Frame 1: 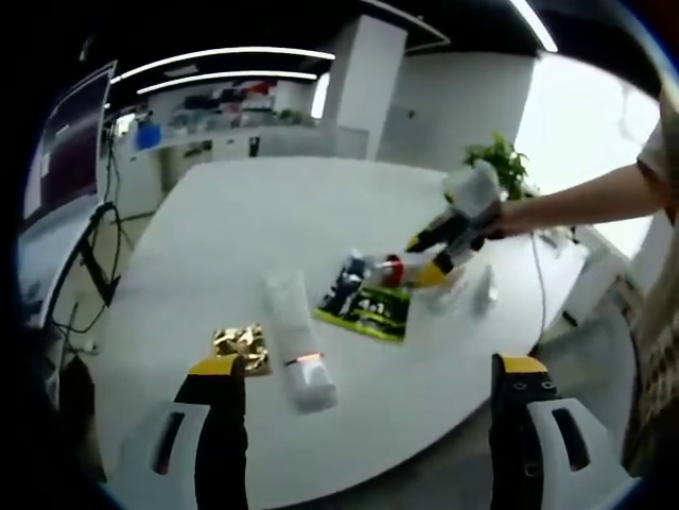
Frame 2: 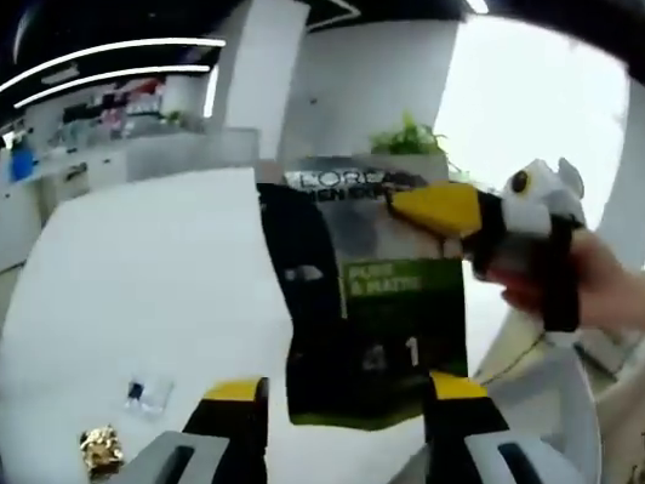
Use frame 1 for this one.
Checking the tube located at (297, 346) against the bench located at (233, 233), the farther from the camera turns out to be the bench.
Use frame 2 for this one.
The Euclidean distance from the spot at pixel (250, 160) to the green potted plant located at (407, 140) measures 137.9 centimeters.
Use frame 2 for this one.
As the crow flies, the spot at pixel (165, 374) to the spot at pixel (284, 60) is 297.1 centimeters.
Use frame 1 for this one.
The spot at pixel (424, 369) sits 23.7 centimeters from the camera.
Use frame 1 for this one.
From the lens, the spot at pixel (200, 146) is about 300.4 centimeters away.
